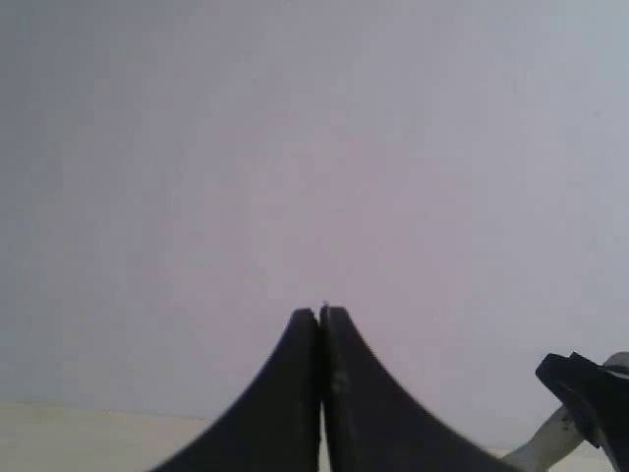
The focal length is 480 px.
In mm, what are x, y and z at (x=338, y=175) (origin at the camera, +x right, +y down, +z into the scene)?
(34, -51, 635)

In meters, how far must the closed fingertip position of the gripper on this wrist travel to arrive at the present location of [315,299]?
0.552

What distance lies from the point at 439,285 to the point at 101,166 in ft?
1.558

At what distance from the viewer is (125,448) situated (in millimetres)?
623

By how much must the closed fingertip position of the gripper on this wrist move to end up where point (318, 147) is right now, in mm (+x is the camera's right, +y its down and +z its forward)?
(6, -118, 509)

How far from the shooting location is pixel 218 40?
603 mm

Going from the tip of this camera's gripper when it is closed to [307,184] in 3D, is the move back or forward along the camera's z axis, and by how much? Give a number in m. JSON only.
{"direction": "forward", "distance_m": 0.516}

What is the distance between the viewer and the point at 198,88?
61.2 cm

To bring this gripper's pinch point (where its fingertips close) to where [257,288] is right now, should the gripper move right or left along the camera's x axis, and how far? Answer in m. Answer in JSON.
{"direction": "left", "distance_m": 0.078}

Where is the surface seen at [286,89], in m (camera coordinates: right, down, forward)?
(-0.033, -0.157, 0.615)

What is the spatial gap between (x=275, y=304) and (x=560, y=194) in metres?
0.408

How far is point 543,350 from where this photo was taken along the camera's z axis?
0.685 meters

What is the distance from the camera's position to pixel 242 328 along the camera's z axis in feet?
2.191

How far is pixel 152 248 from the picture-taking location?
2.121 feet

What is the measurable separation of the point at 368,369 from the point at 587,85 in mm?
661

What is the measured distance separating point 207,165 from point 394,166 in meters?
0.244

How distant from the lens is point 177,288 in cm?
65.6

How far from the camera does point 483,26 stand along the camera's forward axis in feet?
1.989

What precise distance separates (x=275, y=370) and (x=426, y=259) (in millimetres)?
594

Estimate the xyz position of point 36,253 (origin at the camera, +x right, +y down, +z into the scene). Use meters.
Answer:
(-0.365, 0.052, 0.646)

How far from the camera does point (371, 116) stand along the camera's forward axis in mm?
623

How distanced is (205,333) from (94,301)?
15.5 cm
